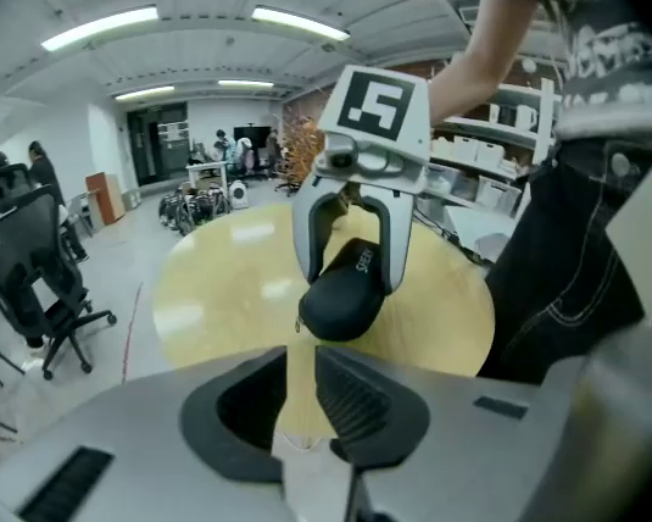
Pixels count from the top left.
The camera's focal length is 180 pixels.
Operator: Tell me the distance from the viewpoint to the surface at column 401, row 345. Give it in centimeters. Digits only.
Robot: 18.1
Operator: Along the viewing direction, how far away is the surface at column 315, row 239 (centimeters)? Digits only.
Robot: 17.4
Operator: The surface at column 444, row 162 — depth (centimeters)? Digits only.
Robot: 184.7
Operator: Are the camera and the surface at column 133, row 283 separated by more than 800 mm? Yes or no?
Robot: Yes.
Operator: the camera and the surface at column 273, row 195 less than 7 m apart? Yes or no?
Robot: Yes.
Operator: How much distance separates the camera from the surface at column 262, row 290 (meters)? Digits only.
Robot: 0.230
